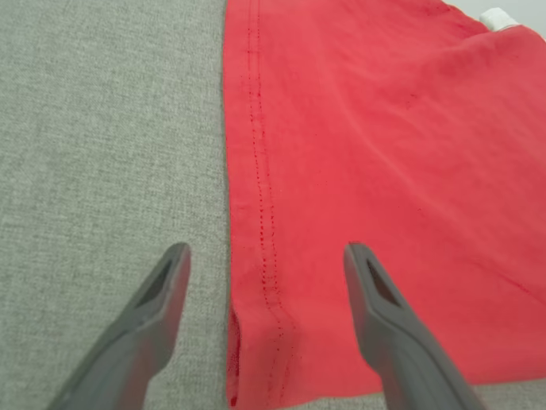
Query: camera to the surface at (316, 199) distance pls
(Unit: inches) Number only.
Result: 6.4
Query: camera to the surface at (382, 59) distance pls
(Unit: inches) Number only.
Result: 8.5
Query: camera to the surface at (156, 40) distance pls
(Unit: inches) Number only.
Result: 7.1
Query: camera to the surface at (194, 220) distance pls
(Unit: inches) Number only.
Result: 5.5
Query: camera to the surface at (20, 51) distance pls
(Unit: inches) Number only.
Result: 5.9
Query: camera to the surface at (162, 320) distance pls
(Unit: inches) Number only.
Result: 3.2
